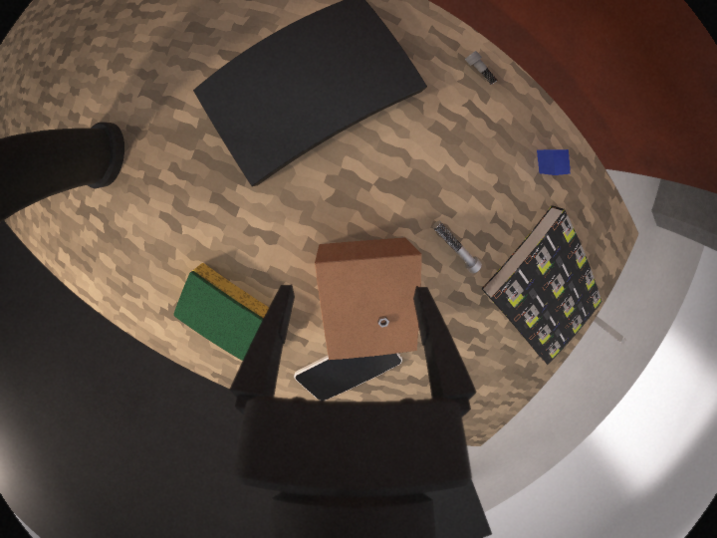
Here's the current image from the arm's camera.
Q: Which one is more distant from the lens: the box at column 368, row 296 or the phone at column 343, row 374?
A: phone
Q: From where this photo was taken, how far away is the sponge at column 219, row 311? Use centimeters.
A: 27.0
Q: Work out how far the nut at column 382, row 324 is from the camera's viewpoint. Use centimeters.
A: 25.3
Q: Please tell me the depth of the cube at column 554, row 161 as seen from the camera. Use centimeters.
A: 23.6
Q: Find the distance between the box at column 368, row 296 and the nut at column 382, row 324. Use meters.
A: 0.033
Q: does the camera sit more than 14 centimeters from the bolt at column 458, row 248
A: Yes
